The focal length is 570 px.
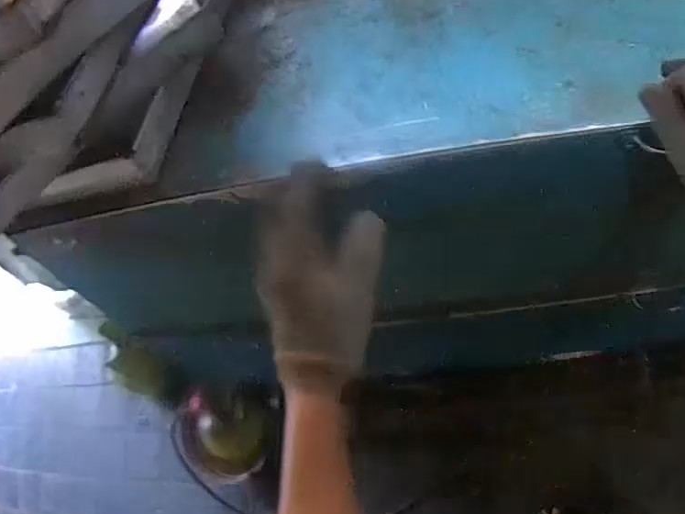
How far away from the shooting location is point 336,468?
1.579ft

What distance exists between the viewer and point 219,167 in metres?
0.660

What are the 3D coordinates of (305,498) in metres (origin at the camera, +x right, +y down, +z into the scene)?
(-0.045, 0.207, 0.471)

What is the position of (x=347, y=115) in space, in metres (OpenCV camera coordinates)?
(0.002, -0.152, 0.615)

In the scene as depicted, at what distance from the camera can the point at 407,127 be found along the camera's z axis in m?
0.571

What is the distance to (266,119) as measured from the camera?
0.669 metres

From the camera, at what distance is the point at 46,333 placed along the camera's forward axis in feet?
8.866

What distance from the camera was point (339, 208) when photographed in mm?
469

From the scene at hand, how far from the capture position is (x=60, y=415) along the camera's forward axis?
2.491 meters

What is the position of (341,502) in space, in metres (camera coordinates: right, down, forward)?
(-0.014, 0.215, 0.478)

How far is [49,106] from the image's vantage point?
1.949ft

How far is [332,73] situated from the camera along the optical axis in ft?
2.187
